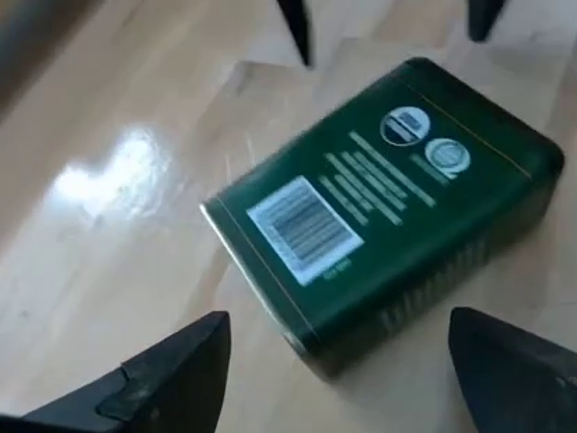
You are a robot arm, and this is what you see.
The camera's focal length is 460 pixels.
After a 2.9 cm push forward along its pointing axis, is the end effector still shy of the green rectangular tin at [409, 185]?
no
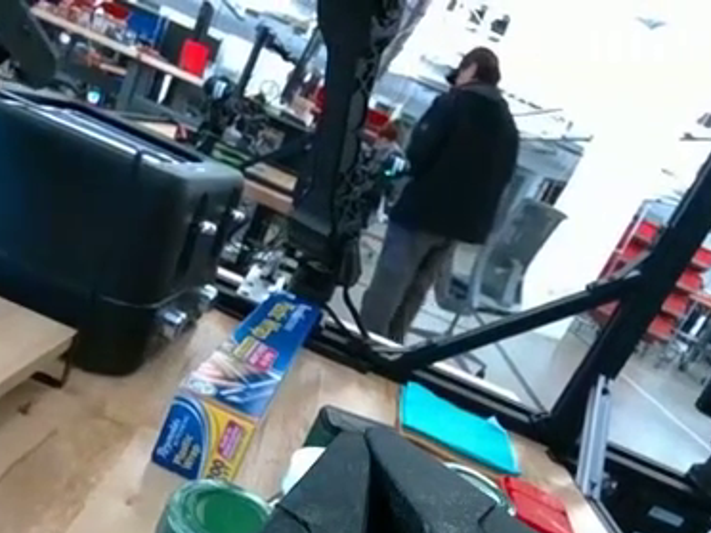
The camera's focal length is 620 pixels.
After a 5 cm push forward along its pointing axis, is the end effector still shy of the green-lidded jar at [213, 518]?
yes
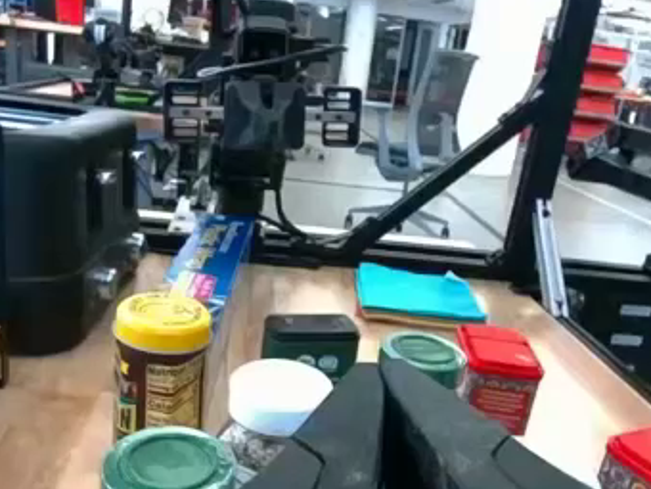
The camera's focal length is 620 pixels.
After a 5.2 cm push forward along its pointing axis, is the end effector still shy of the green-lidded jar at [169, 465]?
yes
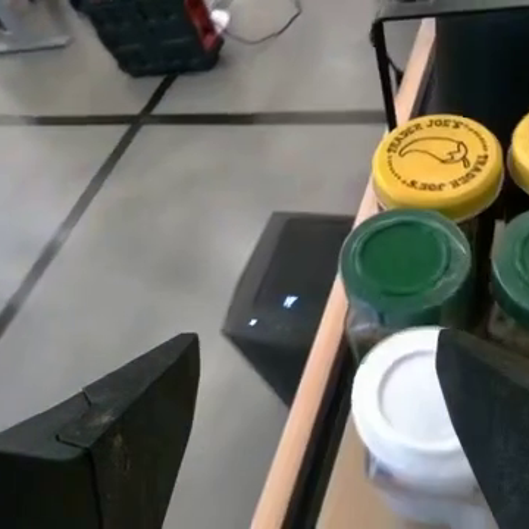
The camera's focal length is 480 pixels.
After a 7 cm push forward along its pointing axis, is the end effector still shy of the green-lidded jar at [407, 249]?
no
